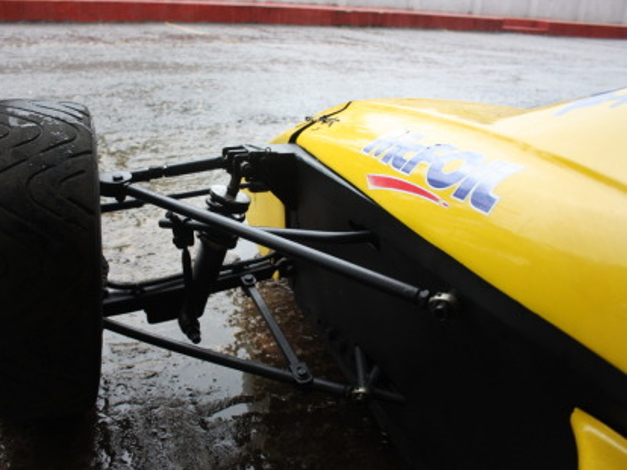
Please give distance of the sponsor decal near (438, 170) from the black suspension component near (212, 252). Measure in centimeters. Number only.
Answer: 43
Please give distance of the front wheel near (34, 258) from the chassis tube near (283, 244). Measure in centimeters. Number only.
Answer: 38
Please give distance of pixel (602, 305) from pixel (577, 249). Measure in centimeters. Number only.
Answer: 9
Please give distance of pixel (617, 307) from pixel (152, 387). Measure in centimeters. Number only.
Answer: 91
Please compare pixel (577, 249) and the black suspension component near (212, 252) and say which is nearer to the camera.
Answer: pixel (577, 249)
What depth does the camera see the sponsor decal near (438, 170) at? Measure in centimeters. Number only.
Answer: 143
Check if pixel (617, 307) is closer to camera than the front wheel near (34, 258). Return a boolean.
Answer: true
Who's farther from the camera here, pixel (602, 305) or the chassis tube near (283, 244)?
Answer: chassis tube near (283, 244)
